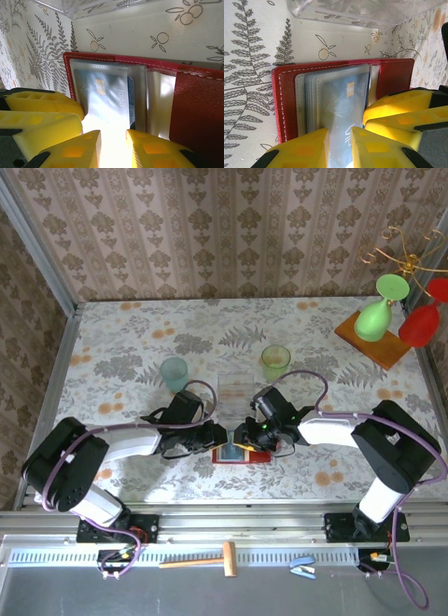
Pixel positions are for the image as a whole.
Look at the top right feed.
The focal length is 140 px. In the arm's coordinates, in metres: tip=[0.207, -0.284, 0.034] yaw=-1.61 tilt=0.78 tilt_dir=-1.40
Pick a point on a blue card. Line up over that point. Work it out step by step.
Blue card: pixel (343, 100)
Spot straight below the gripper: (331, 129)
Offset right in the picture ≈ 0.011 m
Offset up in the picture ≈ 0.019 m
Picture right, in the arm's axes = (cos(yaw), sin(yaw)) = (cos(-1.61), sin(-1.61)) = (-0.039, -0.999)
Picture up, in the arm's axes = (-sin(yaw), cos(yaw)) = (0.999, -0.039)
Move = offset right * picture right + offset up * picture up = 0.011 * (-0.039, -0.999) + 0.019 * (0.999, -0.039) = (0.019, -0.012) m
Target = tip + move = (0.207, -0.284) + (0.019, -0.012) = (0.226, -0.296) m
Length of the move = sqrt(0.019^2 + (-0.012)^2) = 0.022 m
Lined up to begin with (within 0.02 m)? 0.022 >= 0.02, so no
